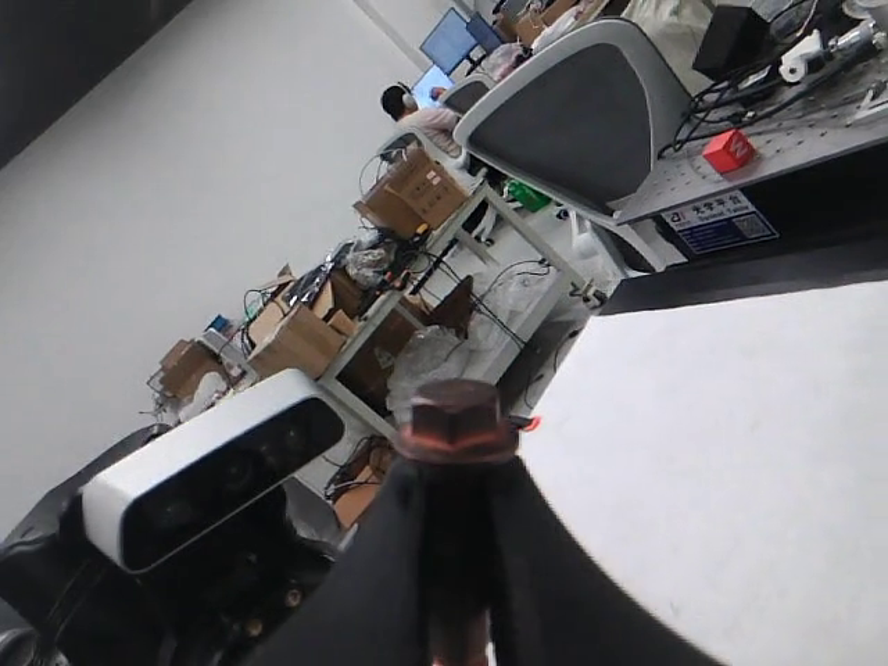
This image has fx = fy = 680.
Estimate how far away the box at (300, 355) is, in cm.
219.7
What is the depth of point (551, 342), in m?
2.623
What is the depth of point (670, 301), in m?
0.748
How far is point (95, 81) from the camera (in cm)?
384.5
